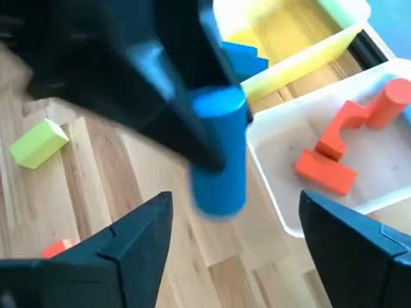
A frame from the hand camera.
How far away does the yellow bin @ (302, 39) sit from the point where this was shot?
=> 375 millimeters
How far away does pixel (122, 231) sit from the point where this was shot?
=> 72 millimeters
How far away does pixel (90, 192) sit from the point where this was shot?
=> 354 millimeters
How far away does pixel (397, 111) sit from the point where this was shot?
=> 279 millimeters
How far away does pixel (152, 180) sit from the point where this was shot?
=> 346 millimeters
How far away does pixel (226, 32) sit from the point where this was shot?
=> 388 millimeters
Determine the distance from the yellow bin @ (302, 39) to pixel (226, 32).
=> 104 millimeters
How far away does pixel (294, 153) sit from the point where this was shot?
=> 330 millimeters
